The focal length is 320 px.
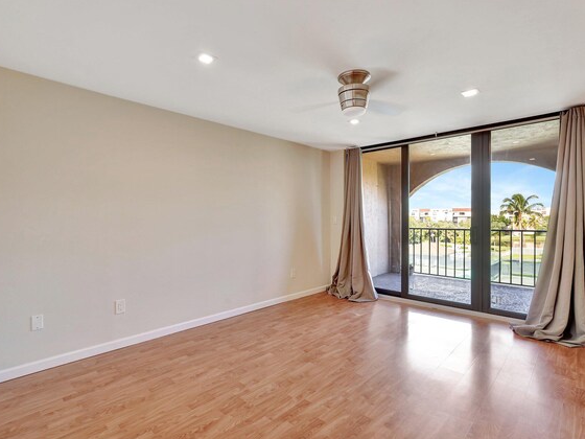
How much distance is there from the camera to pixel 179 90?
2731mm

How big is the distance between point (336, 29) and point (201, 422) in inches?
96.8

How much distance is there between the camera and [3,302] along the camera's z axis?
231 centimetres

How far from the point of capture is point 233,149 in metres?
3.87

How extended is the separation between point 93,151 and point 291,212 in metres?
2.62

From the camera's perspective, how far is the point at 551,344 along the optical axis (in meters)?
3.04

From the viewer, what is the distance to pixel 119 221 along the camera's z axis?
9.54 ft

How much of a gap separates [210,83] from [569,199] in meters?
3.56

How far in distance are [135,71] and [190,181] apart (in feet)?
4.18

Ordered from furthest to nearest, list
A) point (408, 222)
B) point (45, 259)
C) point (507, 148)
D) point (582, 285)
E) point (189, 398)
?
point (408, 222)
point (507, 148)
point (582, 285)
point (45, 259)
point (189, 398)

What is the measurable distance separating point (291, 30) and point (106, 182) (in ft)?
6.82

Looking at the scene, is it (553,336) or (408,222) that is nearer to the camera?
(553,336)

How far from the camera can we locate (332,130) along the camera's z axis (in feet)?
13.0

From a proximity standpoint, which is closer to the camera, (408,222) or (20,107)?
(20,107)

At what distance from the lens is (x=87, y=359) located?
2.68m

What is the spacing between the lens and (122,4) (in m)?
1.64

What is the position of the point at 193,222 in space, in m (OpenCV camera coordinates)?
(-1.09, 0.03, 3.47)

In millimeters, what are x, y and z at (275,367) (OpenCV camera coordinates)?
(-141, 1200, 2564)

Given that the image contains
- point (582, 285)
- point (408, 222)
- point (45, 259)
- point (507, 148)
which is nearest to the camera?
point (45, 259)

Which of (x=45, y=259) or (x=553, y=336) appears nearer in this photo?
(x=45, y=259)

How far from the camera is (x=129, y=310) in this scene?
117 inches

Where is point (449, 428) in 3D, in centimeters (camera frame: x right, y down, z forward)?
(90, 120, 183)

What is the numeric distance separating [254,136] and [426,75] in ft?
7.40
